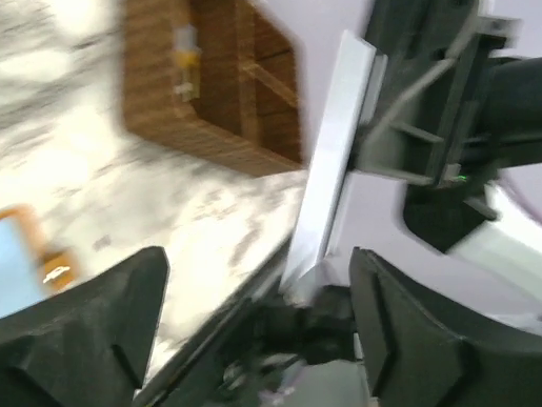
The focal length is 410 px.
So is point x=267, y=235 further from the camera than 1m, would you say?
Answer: No.
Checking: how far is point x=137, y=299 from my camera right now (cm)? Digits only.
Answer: 11.9
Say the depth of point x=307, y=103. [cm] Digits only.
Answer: 72.9
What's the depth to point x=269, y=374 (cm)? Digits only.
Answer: 55.8
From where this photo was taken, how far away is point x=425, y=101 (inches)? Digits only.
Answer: 8.4
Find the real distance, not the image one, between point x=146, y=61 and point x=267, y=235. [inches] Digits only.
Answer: 12.6
